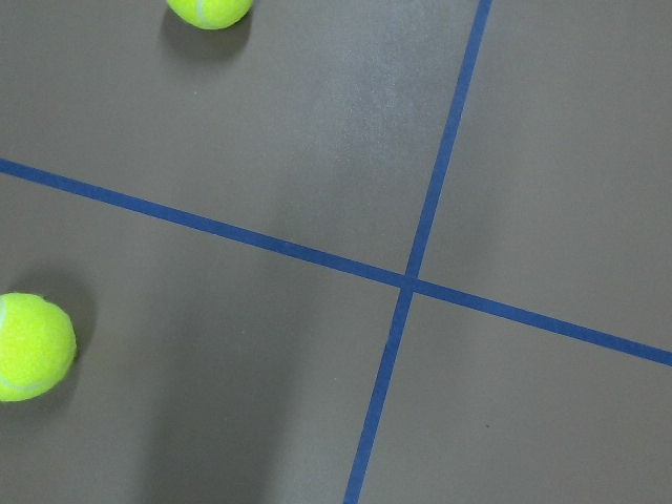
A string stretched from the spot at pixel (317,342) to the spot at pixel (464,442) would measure 12.8cm.
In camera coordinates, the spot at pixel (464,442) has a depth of 35.0cm.
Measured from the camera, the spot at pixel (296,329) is 35.6cm away.
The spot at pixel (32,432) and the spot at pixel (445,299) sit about 31.1cm from each other.
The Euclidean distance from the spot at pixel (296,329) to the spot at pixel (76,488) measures 18.7cm.
